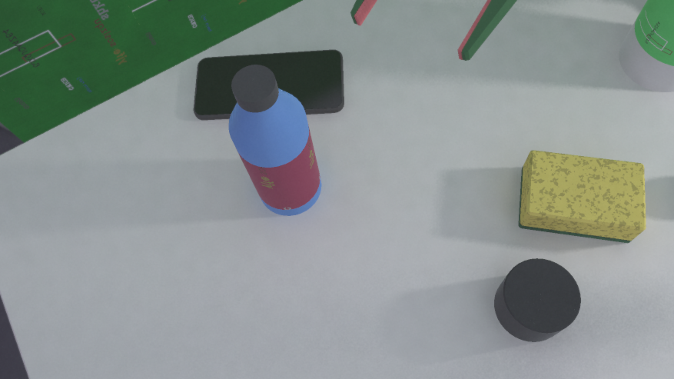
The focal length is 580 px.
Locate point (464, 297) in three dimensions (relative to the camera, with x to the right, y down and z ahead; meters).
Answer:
(0.107, 0.091, 0.491)

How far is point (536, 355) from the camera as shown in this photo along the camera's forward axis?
1.536ft

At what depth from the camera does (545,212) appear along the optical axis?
18.87 inches

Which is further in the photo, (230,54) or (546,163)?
(230,54)

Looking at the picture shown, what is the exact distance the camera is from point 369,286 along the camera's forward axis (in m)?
0.50

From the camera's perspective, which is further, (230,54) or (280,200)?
(230,54)

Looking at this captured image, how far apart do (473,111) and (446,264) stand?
0.514 feet

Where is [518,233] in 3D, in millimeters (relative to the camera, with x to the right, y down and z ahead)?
(159, 38, 510)

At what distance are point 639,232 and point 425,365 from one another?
8.07 inches

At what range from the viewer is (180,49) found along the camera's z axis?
89.4 centimetres

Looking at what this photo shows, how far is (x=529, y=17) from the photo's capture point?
60.3cm

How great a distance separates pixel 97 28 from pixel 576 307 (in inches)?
26.74

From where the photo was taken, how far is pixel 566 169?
0.49m

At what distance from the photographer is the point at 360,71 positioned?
1.938 feet

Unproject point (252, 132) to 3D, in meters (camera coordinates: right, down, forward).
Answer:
(-0.060, -0.040, 0.412)

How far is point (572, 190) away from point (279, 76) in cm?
29.6

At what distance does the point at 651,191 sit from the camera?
517mm

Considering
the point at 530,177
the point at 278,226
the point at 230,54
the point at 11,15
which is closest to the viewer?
the point at 530,177

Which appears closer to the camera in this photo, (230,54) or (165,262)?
(165,262)

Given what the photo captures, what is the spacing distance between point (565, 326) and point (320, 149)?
263 mm

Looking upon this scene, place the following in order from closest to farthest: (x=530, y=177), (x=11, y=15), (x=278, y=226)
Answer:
(x=530, y=177) → (x=278, y=226) → (x=11, y=15)

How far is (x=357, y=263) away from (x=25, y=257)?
1.000 ft

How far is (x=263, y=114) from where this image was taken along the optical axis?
0.40 metres
